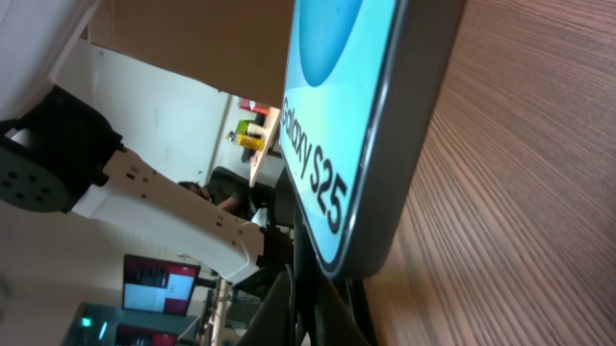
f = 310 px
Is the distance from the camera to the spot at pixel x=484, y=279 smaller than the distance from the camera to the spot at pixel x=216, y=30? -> Yes.
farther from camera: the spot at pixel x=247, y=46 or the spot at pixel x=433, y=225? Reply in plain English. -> The spot at pixel x=247, y=46, I'd say.
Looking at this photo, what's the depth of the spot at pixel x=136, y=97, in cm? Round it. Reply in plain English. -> It's about 273 centimeters away.
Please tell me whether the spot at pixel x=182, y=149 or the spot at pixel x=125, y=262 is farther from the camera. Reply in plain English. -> The farther one is the spot at pixel x=182, y=149.
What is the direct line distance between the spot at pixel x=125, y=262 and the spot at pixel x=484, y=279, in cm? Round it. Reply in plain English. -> ~158 centimeters
